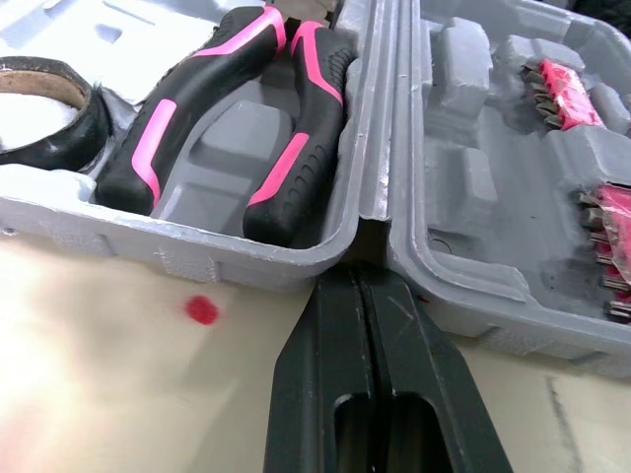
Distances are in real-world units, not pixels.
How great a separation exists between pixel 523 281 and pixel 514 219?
0.046 meters

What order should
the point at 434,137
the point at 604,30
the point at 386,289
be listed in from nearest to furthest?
1. the point at 386,289
2. the point at 434,137
3. the point at 604,30

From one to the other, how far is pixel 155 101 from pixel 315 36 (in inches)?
2.43

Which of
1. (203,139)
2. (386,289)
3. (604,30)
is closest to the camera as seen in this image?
(386,289)

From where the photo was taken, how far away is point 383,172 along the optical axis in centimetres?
9.8

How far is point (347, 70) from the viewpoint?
131 mm

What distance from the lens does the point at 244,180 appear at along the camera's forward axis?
11.0 centimetres

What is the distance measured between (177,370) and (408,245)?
5.8 cm

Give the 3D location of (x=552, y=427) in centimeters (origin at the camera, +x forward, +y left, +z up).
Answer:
(9.2, -5.7, -4.5)

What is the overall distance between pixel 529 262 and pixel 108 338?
0.115 m

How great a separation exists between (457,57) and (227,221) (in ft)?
0.378

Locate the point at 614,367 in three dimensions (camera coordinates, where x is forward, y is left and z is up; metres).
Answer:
(0.093, -0.072, -0.031)

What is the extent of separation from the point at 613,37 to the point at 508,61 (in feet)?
0.233

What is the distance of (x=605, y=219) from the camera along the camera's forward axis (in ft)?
0.370

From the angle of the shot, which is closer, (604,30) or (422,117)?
(422,117)

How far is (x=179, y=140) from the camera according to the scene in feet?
0.338

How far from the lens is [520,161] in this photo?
0.143 m

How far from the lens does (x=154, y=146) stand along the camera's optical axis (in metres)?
0.092

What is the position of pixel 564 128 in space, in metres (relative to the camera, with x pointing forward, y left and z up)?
(0.139, -0.090, 0.041)

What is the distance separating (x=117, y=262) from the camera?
0.322ft

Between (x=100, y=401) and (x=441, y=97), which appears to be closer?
(x=100, y=401)

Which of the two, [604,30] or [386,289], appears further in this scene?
[604,30]

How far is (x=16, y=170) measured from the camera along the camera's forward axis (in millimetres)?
82
